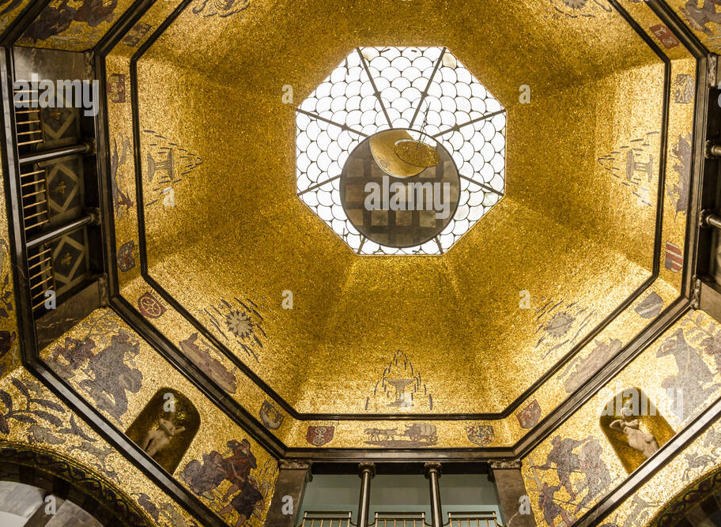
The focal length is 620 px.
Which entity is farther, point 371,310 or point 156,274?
point 371,310

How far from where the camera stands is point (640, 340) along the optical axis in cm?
1040

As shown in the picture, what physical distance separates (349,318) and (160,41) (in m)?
6.60

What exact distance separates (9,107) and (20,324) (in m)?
2.84

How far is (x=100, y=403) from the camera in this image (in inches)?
381

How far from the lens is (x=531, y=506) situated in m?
10.5

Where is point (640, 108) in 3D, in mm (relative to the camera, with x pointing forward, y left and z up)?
(10526, -4934, 2725)

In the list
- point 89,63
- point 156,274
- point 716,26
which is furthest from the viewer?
point 156,274

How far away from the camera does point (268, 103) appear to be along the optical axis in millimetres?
13269

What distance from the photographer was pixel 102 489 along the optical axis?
29.5 ft

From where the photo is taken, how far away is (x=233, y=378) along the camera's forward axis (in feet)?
38.4

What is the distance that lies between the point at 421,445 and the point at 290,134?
7.05m

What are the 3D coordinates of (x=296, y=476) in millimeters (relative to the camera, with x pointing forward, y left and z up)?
(11276, 1095, -3732)

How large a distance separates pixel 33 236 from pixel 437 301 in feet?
26.3

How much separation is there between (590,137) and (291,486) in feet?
28.2

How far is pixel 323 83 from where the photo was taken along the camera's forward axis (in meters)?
13.6

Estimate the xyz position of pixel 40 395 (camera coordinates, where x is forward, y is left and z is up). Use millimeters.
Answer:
(9053, 4384, -1807)

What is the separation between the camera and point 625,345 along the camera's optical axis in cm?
1061

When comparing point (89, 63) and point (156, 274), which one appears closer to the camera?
point (89, 63)

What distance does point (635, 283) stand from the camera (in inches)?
432

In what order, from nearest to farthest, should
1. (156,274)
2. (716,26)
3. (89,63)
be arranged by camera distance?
(716,26), (89,63), (156,274)

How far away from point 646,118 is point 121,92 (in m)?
8.88
